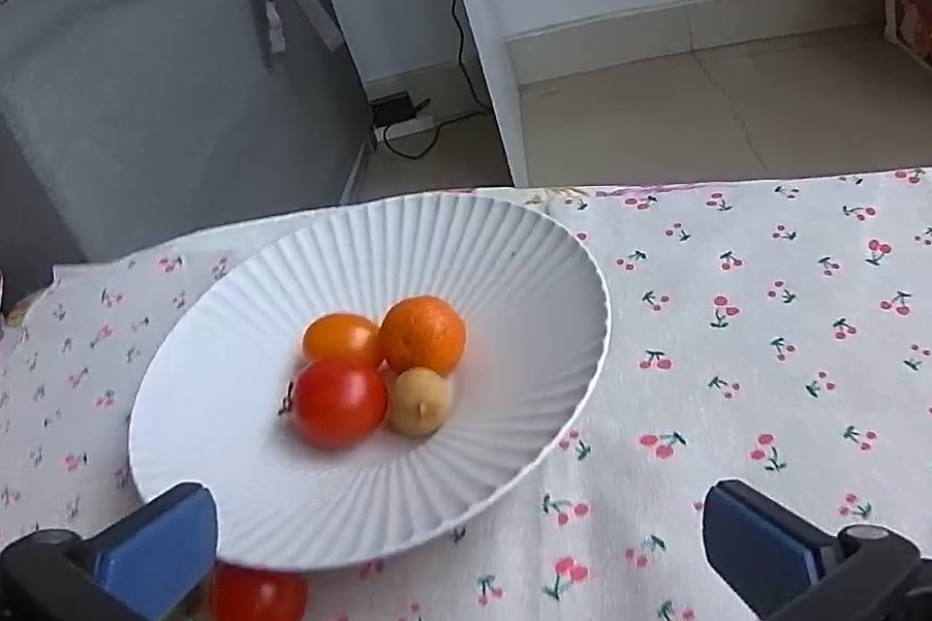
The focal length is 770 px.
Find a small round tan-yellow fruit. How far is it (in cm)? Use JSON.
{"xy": [423, 399], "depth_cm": 29.9}
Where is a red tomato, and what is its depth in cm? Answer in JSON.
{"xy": [256, 609], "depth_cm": 25.0}
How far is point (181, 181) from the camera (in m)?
0.645
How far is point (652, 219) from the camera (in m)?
0.381
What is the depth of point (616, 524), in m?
0.267
